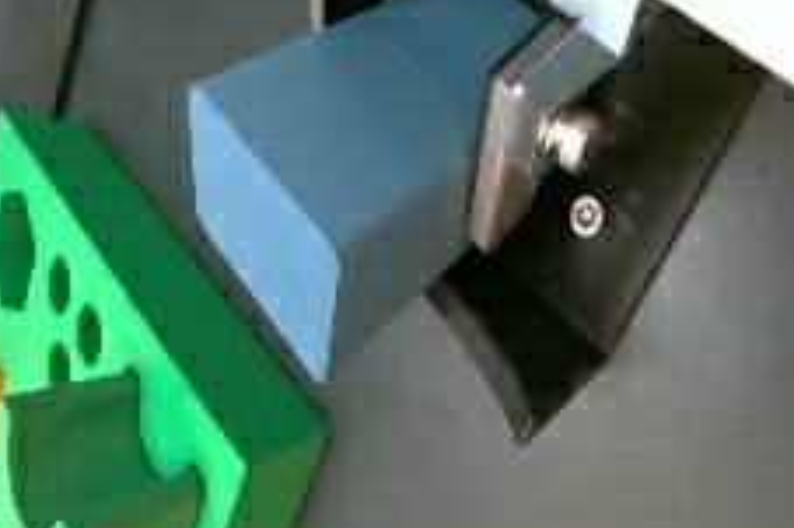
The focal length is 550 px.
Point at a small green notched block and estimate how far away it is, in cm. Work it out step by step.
Pixel: (138, 491)
Edge pixels: (3, 399), (326, 434)
Span in pixels = √((326 - 3)² + (434 - 399)²) = 325 px
Actual span ≈ 12.0 cm
Distance = focal length × actual span / span in pixels = 550 × 12.0 / 325 = 20.3 cm
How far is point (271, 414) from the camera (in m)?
0.225
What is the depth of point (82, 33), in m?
0.346
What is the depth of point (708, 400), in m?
0.161
